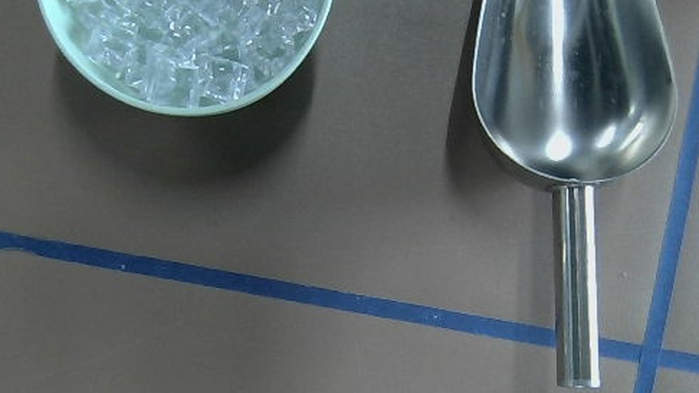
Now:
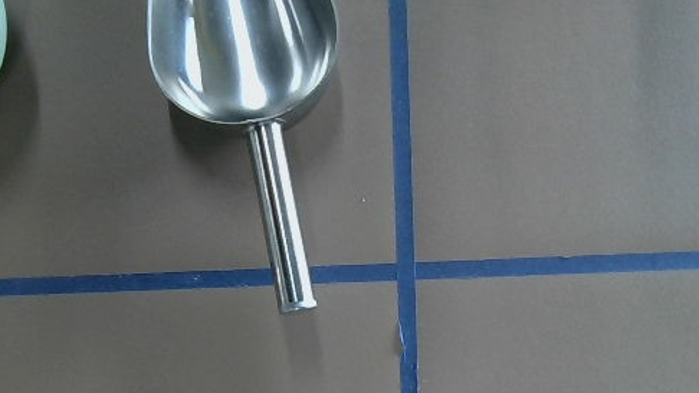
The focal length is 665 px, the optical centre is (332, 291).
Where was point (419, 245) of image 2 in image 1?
[669, 332]
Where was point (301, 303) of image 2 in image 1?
[587, 381]
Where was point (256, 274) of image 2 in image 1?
[498, 325]
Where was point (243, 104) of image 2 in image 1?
[546, 151]
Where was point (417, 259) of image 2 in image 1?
[664, 346]
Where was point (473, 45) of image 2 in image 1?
out of view
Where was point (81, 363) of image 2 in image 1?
[297, 378]
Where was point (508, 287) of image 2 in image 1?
out of view
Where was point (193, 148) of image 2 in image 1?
[463, 181]
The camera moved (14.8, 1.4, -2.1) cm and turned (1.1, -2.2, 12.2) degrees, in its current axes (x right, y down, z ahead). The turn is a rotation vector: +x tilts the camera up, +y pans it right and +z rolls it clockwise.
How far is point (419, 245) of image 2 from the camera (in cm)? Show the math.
Match in image 1: (669, 332)
Lens distortion: small
With the camera's turn undone = (669, 332) rotated by (-1.1, 2.2, -12.2) degrees = (704, 269)
Shift in x = 704 − 419 = 285 px
Pixels from centre = 704 − 332 = 372 px
Depth = (focal length × move right − pixels from centre × move ahead) / shift = (665 × 14.8 − 372 × (-2.1)) / 285 = (9842 − (-781.2)) / 285 = 10623.2 / 285 = 37.3 cm
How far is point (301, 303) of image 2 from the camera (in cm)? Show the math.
Match in image 1: (587, 381)
Lens distortion: small
With the camera's turn undone = (587, 381) rotated by (-1.1, 2.2, -12.2) degrees = (632, 336)
Shift in x = 632 − 301 = 331 px
Pixels from centre = 632 − 332 = 300 px
Depth = (focal length × move right − pixels from centre × move ahead) / shift = (665 × 14.8 − 300 × (-2.1)) / 331 = (9842 − (-630)) / 331 = 10472 / 331 = 31.6 cm
